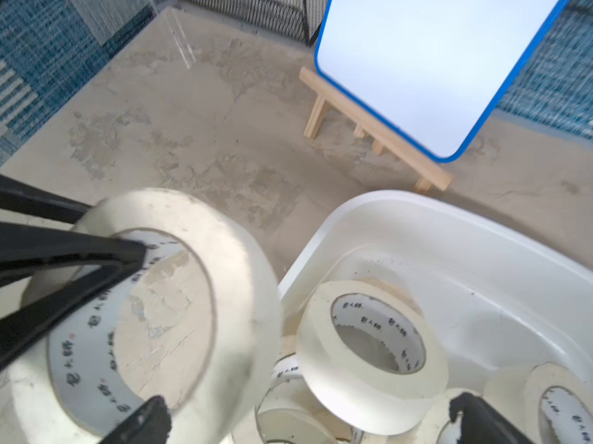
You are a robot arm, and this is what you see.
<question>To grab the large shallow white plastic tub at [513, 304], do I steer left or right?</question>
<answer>right</answer>
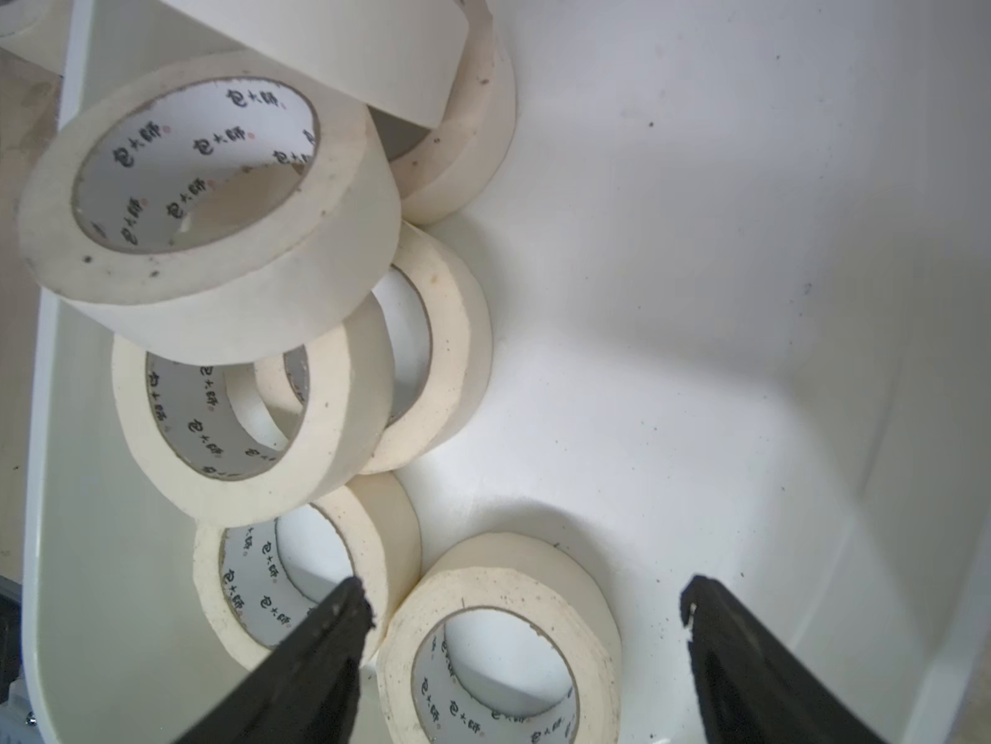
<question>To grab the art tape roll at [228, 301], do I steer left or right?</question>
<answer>left</answer>
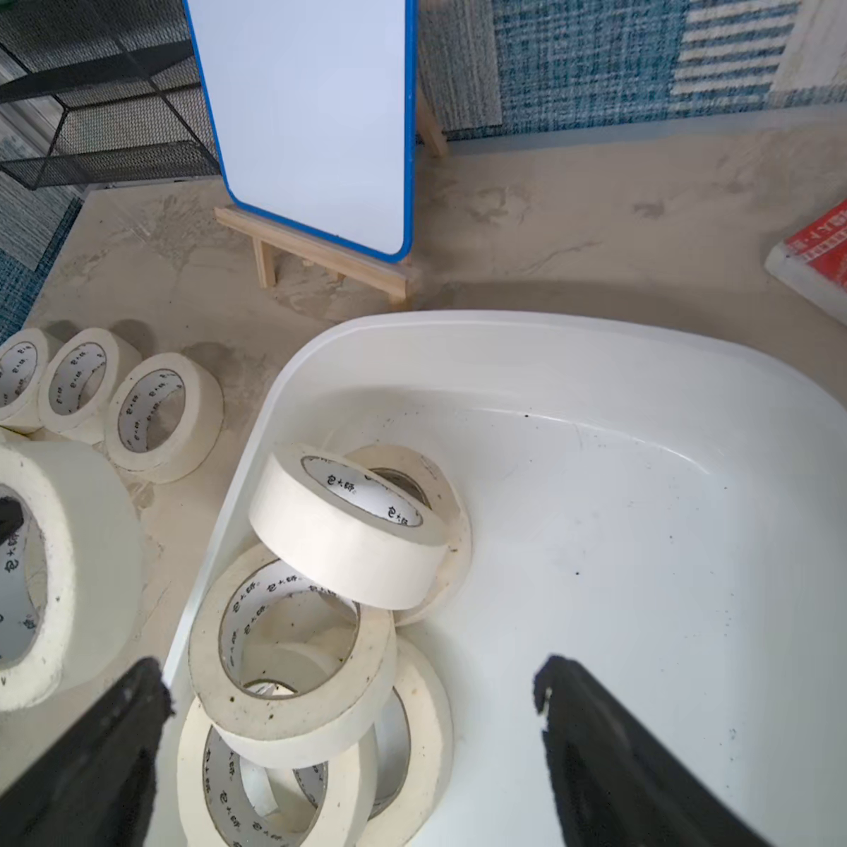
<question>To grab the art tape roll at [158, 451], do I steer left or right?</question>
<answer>left</answer>
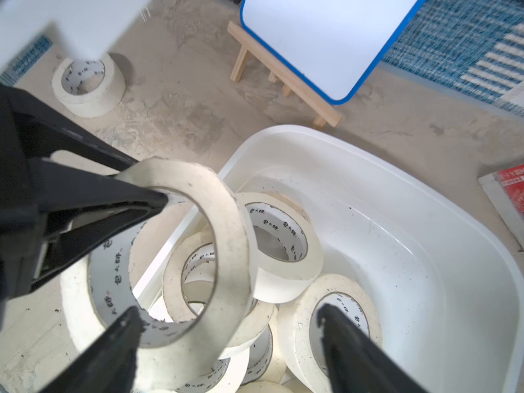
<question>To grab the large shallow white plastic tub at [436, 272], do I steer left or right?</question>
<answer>right</answer>
